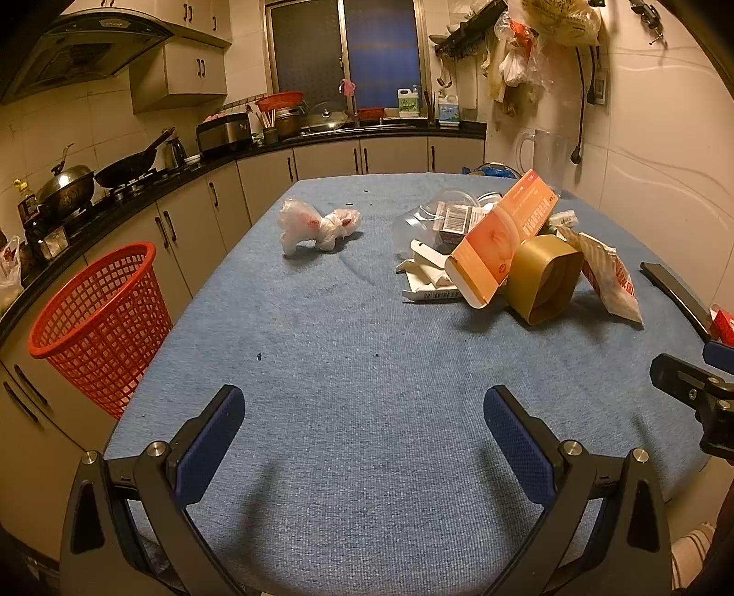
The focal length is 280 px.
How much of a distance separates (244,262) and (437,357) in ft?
0.788

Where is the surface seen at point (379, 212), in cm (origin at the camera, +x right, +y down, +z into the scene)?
(2.2, -13.8, 40.1)

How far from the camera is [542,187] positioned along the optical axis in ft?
0.764

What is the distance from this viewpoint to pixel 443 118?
152.5 centimetres

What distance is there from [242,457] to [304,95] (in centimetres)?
222.2

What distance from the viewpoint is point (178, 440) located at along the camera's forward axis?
2.59 inches

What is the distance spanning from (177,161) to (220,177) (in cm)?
45.4

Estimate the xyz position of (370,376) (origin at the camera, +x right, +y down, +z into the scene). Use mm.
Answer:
(4, 44, 172)

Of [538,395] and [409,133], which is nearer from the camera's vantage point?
[538,395]

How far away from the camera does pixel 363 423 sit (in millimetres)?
146

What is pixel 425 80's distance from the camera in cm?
148.6

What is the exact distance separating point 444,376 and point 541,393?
0.217ft

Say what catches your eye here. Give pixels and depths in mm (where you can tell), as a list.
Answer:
- orange carton [502,238]: 200 mm
- gold tub [543,284]
- red mesh basket [98,321]
- blue cloth [358,348]: 192 mm
- crumpled white bag [316,224]: 292 mm

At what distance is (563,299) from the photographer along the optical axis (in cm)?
20.6

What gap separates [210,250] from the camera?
1183 mm

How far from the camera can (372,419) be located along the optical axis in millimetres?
147

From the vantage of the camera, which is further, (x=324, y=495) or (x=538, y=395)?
(x=538, y=395)
